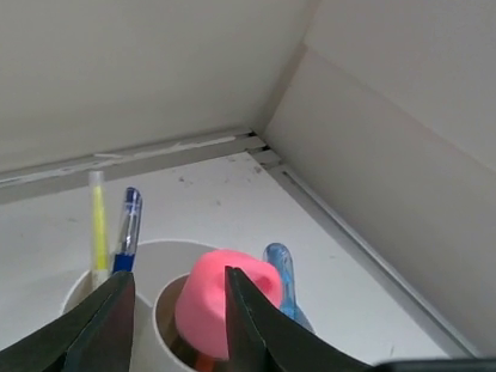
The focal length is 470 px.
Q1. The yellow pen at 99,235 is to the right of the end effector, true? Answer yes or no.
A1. No.

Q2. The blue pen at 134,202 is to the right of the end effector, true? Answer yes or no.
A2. No.

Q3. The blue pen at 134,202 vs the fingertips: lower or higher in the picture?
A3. Higher.

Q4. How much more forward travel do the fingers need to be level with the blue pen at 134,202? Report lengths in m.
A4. 0.091

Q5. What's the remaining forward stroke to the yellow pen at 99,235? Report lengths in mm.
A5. 75

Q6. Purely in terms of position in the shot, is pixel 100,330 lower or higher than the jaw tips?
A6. Lower.

